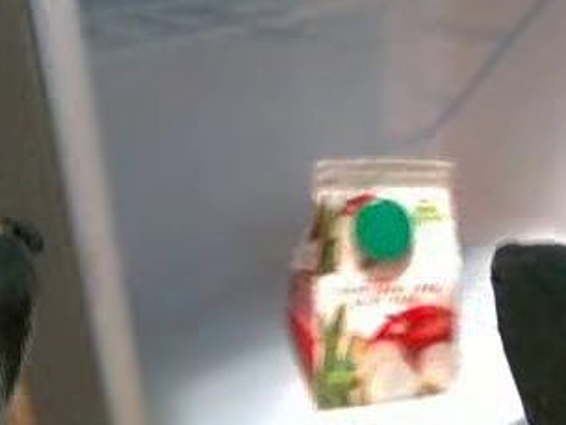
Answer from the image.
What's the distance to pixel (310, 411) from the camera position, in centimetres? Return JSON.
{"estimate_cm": 37.5}
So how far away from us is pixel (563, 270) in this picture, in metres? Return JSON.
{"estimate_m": 0.088}
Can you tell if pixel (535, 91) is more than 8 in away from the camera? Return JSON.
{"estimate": true}
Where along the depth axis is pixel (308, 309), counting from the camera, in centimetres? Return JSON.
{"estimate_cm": 37.7}
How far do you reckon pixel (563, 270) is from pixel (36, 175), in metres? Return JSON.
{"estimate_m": 0.138}
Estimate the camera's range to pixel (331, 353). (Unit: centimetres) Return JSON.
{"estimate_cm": 36.3}
